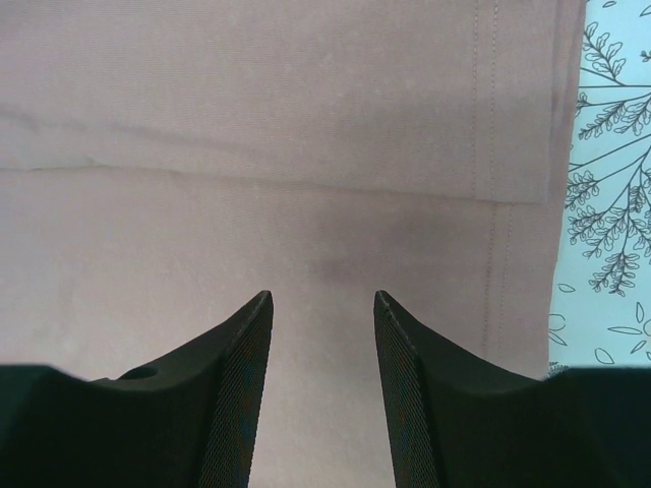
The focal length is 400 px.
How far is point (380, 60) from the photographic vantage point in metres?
0.163

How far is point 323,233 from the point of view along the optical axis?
0.190 m

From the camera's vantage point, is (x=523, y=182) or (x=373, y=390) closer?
(x=523, y=182)

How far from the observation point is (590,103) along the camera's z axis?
14.5 centimetres

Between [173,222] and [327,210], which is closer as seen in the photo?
[327,210]

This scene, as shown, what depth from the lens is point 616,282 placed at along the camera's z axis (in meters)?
0.157

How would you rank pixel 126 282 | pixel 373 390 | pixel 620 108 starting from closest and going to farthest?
pixel 620 108 < pixel 373 390 < pixel 126 282

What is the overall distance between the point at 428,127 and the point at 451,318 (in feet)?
0.279

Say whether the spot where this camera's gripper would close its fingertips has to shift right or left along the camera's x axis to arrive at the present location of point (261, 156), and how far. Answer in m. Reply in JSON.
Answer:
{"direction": "left", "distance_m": 0.029}

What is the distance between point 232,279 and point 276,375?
5.9cm

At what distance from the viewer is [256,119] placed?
0.609 ft

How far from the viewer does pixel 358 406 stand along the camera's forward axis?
210 millimetres

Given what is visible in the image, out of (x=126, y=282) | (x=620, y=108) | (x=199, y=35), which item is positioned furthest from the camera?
(x=126, y=282)

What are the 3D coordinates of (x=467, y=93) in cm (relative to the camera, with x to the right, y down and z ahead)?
(5.6, -6.1, 15.6)

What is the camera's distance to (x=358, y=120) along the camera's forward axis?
17.2cm

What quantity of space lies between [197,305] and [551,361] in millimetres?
179

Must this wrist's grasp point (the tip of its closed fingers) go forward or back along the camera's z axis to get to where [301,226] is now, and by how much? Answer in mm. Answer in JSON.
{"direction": "forward", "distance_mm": 44}

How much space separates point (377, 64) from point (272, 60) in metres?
0.048

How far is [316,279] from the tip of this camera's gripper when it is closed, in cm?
4.9

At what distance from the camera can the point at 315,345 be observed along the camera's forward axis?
208 millimetres

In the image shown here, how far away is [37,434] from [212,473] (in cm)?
4.8

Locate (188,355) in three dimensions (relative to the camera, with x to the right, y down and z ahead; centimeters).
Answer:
(-3.0, 2.3, 8.6)

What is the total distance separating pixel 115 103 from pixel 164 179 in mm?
47

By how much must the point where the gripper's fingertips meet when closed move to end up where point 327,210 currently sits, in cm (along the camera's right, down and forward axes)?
(0.2, -3.7, 3.8)

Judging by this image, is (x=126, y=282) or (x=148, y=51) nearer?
(x=148, y=51)

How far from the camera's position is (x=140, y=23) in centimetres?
19.1

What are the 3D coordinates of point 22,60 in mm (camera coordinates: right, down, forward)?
(-167, -104, 218)
